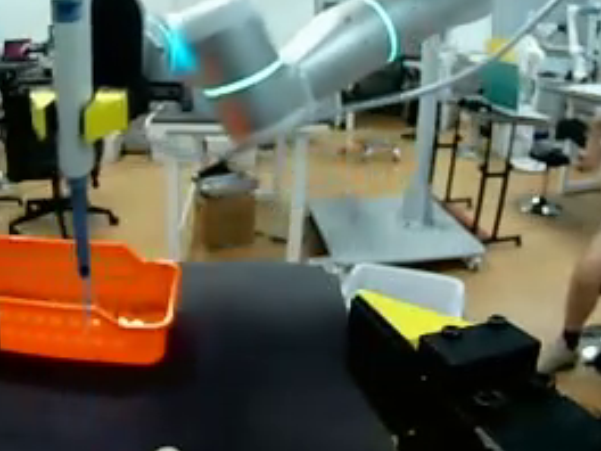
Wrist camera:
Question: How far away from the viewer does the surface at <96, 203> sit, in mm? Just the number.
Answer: 2826

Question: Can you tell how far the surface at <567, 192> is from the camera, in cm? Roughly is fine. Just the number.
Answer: 347

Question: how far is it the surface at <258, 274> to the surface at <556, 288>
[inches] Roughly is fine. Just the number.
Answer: 79

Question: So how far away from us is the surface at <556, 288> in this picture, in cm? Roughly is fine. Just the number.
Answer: 218

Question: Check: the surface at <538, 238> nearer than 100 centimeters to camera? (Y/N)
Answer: N

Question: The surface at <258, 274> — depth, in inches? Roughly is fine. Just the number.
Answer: 29

